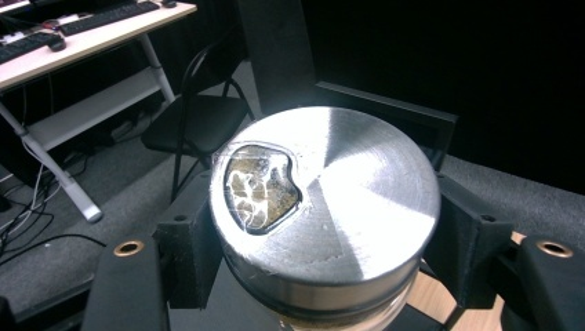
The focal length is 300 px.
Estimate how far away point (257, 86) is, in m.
1.391
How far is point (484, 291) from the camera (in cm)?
7.8
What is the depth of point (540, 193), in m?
1.247
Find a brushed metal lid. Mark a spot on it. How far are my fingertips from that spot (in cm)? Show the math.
Where the fingertips would meet: at (318, 185), depth ≈ 11.4 cm
Brushed metal lid: at (345, 200), depth ≈ 7.6 cm
Ahead = object depth - fingertip depth = 7.6 - 11.4 = -3.8 cm
Right of the fingertips ≈ 0.4 cm
Down from the fingertips ≈ 0.1 cm
Total distance = √(ahead² + right² + down²) = √((-3.8)² + 0.4² + 0.1²) = 3.8 cm
